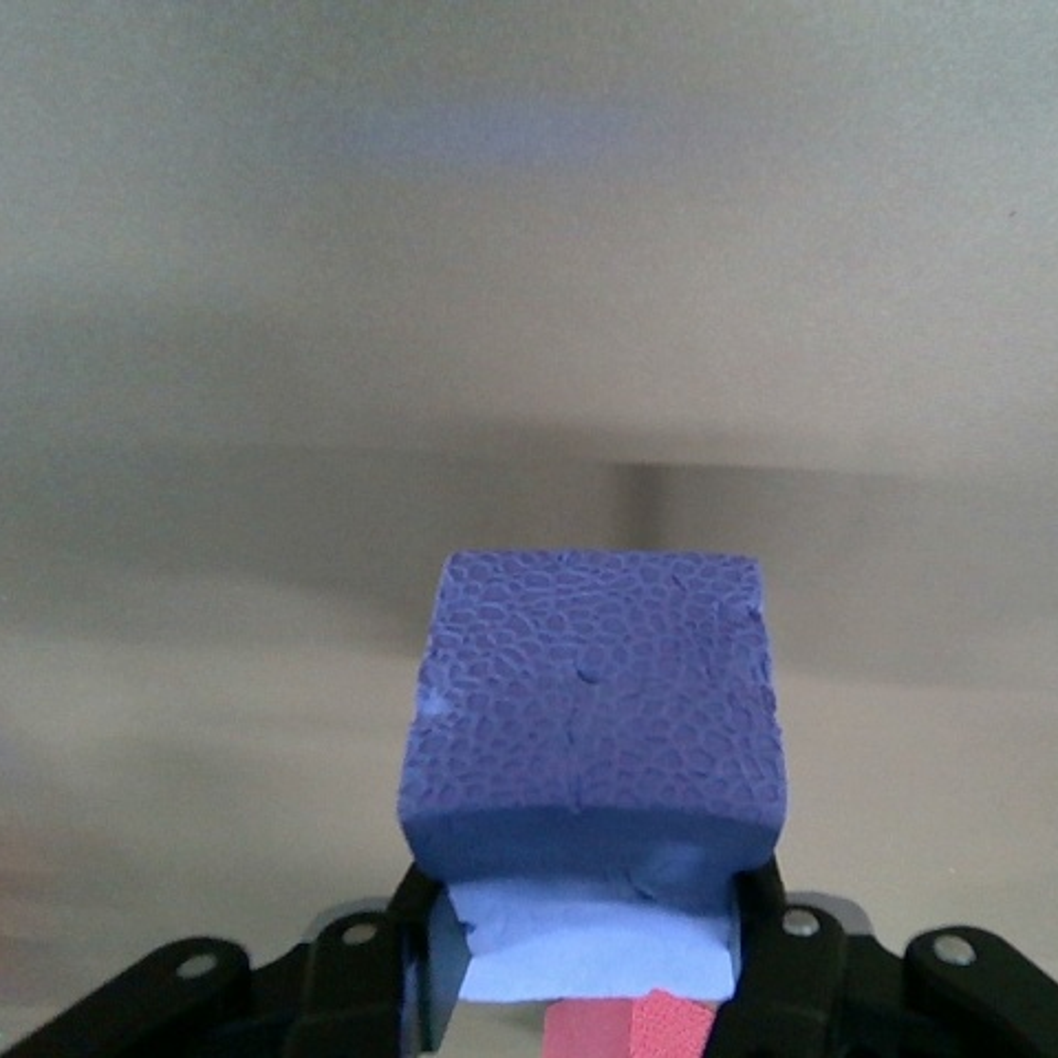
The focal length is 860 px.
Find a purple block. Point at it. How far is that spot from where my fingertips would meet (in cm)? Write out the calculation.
Where the fingertips would meet: at (601, 843), depth ≈ 16.4 cm
Purple block: at (596, 737), depth ≈ 13.0 cm
Forward = object depth - fingertip depth = 13.0 - 16.4 = -3.4 cm
Right of the fingertips ≈ 0.1 cm
Down from the fingertips ≈ -2.9 cm
Total distance = sqrt(forward^2 + right^2 + down^2) = sqrt((-3.4)^2 + 0.1^2 + (-2.9)^2) = 4.5 cm
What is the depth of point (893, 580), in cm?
21.7
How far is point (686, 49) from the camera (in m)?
0.144
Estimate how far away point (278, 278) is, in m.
0.174
